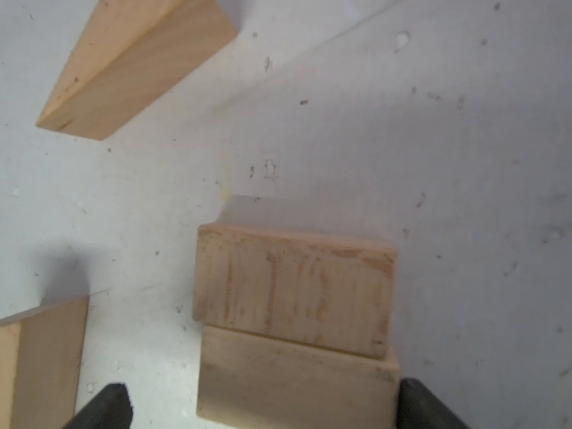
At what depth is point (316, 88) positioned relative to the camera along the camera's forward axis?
0.357 feet

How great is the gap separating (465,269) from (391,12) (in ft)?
0.252

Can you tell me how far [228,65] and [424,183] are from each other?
0.075 metres

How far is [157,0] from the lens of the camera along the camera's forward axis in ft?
0.289

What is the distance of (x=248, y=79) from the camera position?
0.113m

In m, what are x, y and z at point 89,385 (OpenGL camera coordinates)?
(-0.082, -0.067, -0.130)

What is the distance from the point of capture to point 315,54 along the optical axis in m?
0.108

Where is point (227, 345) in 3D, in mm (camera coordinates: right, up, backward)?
(-19, -39, -103)

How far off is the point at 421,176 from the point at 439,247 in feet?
0.069

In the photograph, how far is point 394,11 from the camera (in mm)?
104

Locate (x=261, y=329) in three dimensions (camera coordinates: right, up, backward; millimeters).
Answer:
(-8, -33, -100)

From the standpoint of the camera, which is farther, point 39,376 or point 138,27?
point 39,376

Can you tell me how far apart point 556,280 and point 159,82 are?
135 mm

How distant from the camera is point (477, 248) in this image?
10.2cm

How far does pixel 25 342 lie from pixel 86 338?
0.089 ft

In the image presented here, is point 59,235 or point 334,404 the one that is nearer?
point 334,404

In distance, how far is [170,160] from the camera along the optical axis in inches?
4.68

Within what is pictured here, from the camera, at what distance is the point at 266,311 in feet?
0.328

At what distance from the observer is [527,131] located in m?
0.099
